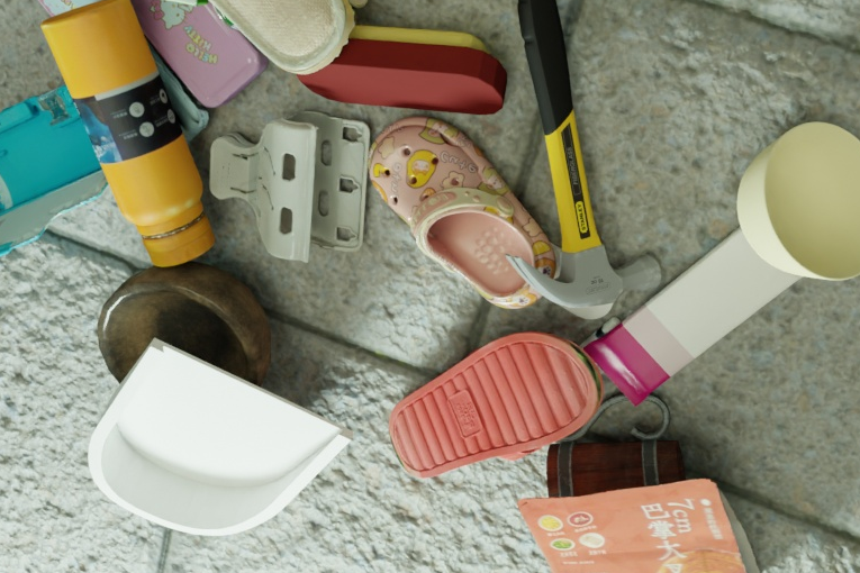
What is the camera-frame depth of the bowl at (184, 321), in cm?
97.0
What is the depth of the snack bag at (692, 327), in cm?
86.2
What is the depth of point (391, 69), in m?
0.823
